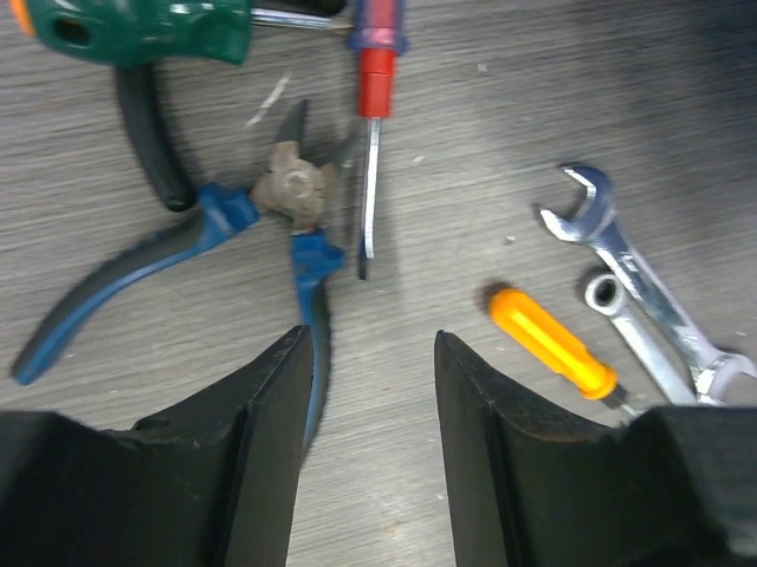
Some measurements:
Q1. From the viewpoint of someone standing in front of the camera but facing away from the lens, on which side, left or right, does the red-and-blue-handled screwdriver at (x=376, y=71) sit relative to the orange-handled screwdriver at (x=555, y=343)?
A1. Left

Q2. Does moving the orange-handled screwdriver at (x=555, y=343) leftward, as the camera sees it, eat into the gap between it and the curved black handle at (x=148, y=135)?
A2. Yes

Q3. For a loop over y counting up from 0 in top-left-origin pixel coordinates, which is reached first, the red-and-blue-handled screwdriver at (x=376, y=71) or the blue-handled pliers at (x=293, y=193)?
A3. The red-and-blue-handled screwdriver

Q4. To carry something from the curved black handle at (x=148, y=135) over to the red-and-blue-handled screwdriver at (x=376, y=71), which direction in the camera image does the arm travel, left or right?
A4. Right

